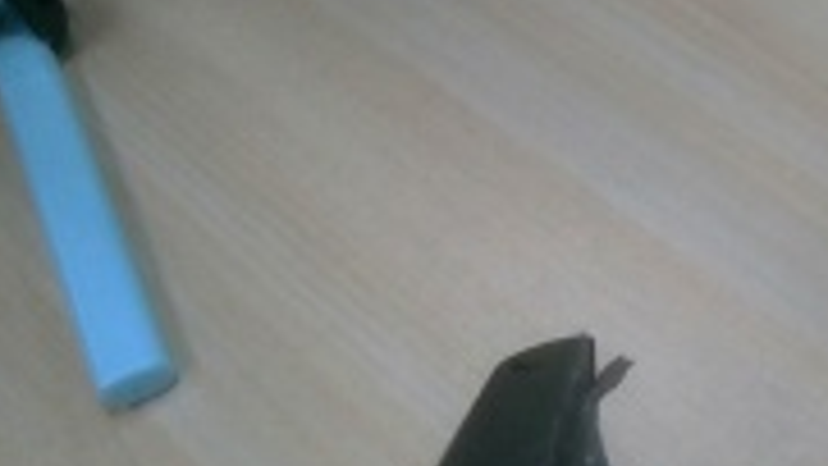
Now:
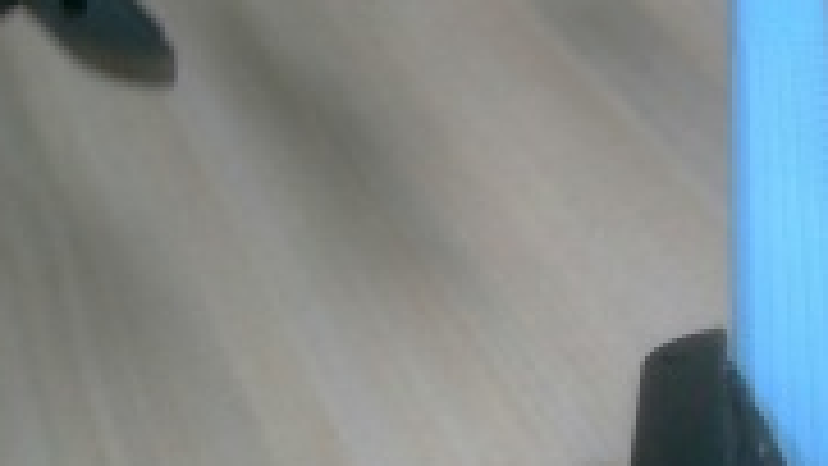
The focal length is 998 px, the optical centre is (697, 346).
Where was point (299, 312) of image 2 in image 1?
[11, 226]
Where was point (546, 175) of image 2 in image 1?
[226, 52]
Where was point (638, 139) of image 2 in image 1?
[308, 0]
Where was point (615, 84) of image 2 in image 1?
out of view
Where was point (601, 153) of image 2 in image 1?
[275, 20]
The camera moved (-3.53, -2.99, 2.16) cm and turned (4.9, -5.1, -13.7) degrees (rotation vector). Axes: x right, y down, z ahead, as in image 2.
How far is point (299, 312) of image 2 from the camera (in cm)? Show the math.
Match in image 1: (11, 226)
Lens distortion: too large to triangulate
Depth by eye ≈ 18.8 cm
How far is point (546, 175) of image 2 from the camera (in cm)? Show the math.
Match in image 1: (226, 52)
Lens distortion: small
Without the rotation = (226, 52) rotated by (-4.9, 5.1, 13.7) degrees = (407, 64)
Disparity in x = 407 - 546 = -139 px
Pixels from centre = 407 - 697 = -290 px
Depth = (focal length × move right - pixels from centre × move ahead) / disparity = (998 × (-3.53) - (-290) × 2.16) / (-139) = (-3522.94 - (-626.4)) / (-139) = -2896.54 / (-139) = 20.8 cm
